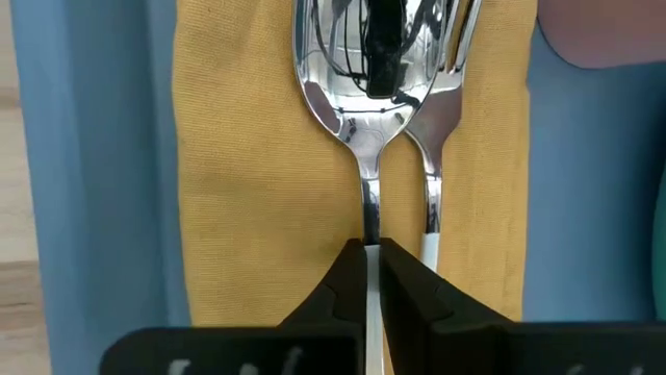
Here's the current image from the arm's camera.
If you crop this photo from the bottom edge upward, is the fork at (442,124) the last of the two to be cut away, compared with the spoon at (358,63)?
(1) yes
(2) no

2

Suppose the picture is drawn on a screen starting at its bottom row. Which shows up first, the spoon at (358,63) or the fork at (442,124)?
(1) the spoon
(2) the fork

2

